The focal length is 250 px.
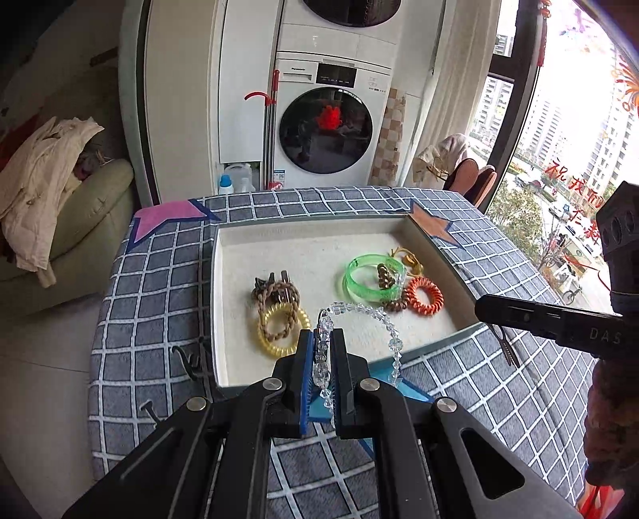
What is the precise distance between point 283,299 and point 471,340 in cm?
15.5

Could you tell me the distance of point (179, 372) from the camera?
125 mm

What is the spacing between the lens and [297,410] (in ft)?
0.223

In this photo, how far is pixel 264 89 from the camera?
2.855 ft

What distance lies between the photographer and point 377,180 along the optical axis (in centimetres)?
134.9

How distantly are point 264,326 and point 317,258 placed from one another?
87mm

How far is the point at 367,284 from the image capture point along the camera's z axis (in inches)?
8.11

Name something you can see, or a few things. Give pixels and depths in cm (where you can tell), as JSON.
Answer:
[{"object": "green bangle", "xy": [372, 280]}, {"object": "yellow coil tie", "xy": [282, 329]}, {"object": "shallow tray", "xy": [216, 319]}, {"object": "hairpin", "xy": [506, 351], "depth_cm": 16.3}, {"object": "clear bead bracelet", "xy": [395, 343]}, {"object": "orange coil tie", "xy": [423, 296]}]

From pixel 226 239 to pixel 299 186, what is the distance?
3.502ft

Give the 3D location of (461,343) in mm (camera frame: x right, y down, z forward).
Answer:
(110, 56, 167)

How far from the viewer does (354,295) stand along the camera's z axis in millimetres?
195

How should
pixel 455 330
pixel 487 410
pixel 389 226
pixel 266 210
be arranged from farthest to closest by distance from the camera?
1. pixel 266 210
2. pixel 389 226
3. pixel 455 330
4. pixel 487 410

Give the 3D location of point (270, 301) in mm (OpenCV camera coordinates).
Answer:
(-38, 21, 178)

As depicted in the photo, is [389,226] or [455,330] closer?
[455,330]

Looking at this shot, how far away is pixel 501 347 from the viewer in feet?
0.547

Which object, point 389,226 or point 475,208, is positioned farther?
point 475,208

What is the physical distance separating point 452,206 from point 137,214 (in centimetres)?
51.9

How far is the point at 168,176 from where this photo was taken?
0.754 meters
